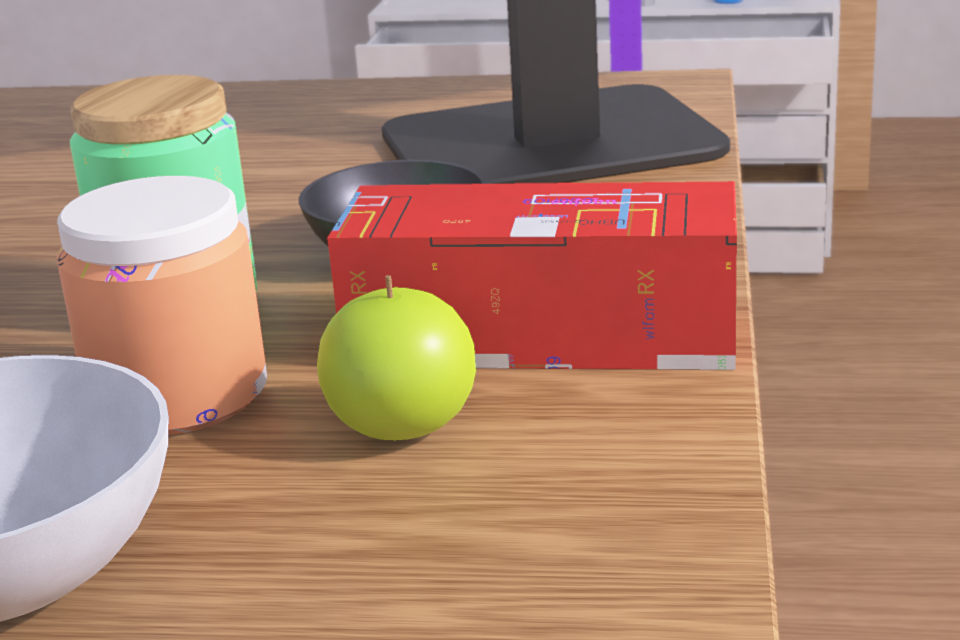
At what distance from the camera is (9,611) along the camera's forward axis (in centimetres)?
55.0

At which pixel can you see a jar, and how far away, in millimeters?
(166, 292), 669 millimeters

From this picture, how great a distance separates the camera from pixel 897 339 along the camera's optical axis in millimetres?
2431

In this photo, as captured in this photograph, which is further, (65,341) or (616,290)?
(65,341)

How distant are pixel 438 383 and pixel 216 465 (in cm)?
11.0

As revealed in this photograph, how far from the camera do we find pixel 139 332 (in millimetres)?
675

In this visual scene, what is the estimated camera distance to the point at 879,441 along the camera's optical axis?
2.141m

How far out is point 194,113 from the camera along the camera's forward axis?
767 millimetres

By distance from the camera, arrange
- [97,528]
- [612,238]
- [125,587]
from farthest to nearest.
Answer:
[612,238] → [125,587] → [97,528]

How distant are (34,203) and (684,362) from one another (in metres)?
0.504

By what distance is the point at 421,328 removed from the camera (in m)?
0.654

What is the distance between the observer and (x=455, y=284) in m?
0.728

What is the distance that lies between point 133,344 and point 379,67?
1955 mm

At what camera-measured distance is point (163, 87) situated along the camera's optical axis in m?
0.801

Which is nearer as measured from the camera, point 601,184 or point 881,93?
point 601,184

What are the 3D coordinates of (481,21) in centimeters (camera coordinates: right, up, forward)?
(0.3, 57.6, 287.8)

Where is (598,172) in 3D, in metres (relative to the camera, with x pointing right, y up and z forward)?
(0.078, 0.097, 0.985)

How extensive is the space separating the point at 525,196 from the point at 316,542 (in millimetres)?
231

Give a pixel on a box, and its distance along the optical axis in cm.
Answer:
[557,268], 71.7 cm
